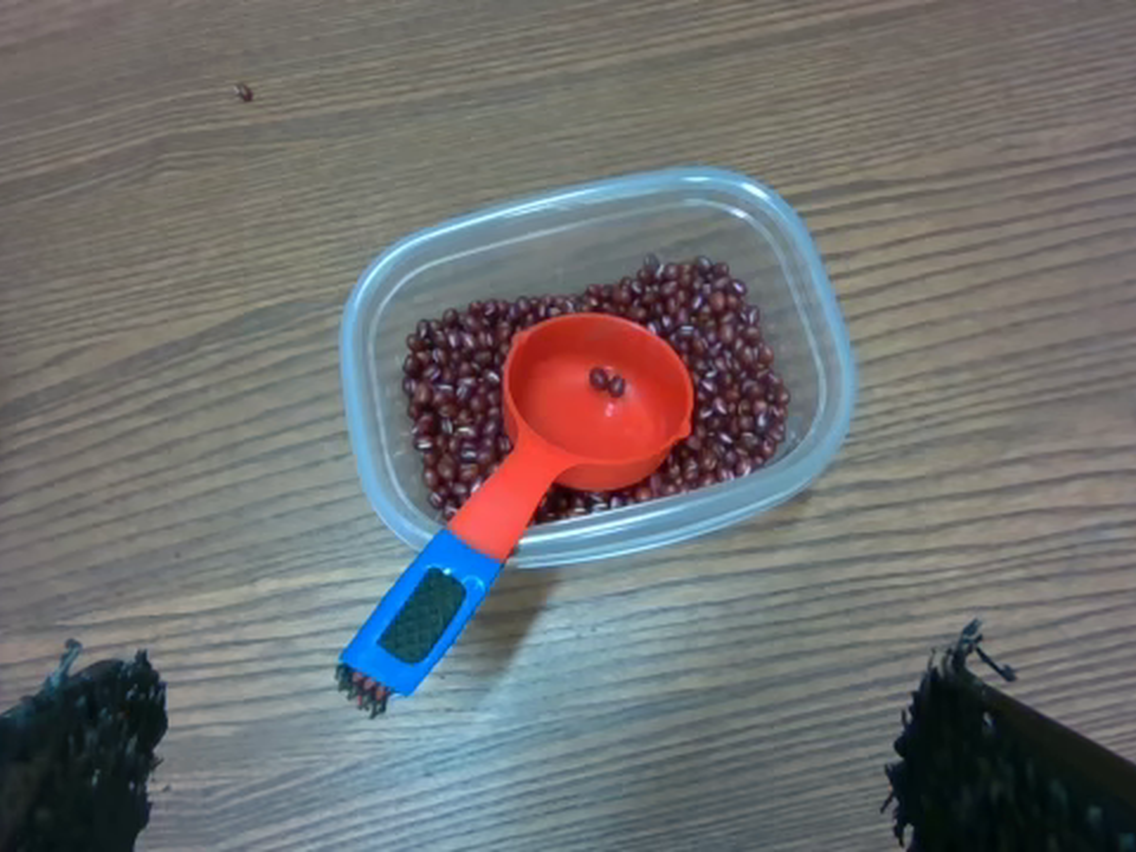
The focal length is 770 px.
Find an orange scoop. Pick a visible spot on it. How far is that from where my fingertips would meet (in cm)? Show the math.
Where the fingertips would meet: pixel (538, 704), depth ~ 9.5 cm
Orange scoop: pixel (590, 436), depth ~ 27.6 cm
Forward = object depth - fingertip depth = 27.6 - 9.5 = 18.1 cm
Right of the fingertips ~ 1.8 cm
Down from the fingertips ~ -3.0 cm
Total distance = sqrt(forward**2 + right**2 + down**2) = sqrt(18.1**2 + 1.8**2 + (-3.0)**2) = 18.4 cm
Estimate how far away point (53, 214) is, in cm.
36.4
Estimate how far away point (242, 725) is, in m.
0.294
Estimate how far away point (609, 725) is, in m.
0.283
